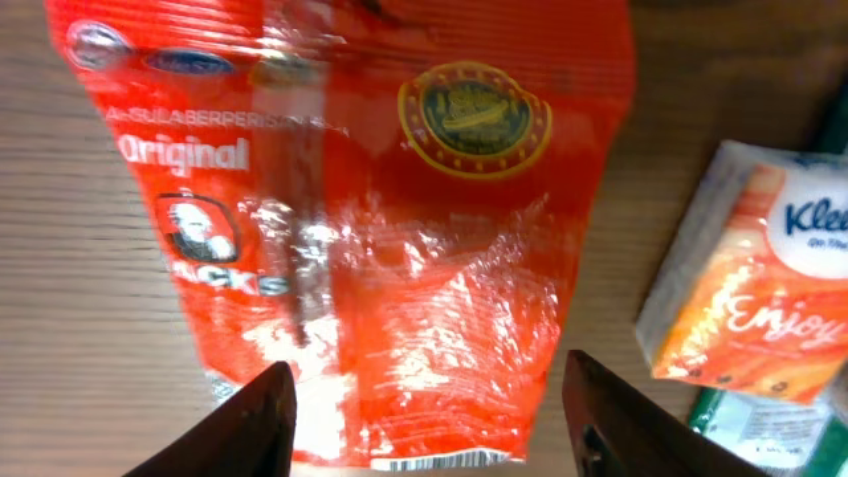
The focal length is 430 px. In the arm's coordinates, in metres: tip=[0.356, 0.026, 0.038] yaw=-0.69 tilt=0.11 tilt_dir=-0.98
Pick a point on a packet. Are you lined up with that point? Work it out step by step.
Packet: pixel (743, 318)
Spot straight below the gripper: (411, 332)
Error right in the picture ≈ 0.093 m
Error up in the picture ≈ 0.000 m
Picture right, in the arm's axes = (cos(yaw), sin(yaw)) = (cos(-0.69), sin(-0.69)) = (0.771, -0.637)
Picture up, in the arm's axes = (-sin(yaw), cos(yaw)) = (0.637, 0.771)
Move = error right × picture right + error up × picture up = 0.093 × (0.771, -0.637) + 0.000 × (0.637, 0.771) = (0.072, -0.059) m
Target = tip + move = (0.356, 0.026) + (0.072, -0.059) = (0.428, -0.033) m
Length of the move = √(0.072² + (-0.059)²) = 0.093 m
Lined up (within 0.02 m)? 0.093 ≥ 0.02, so no
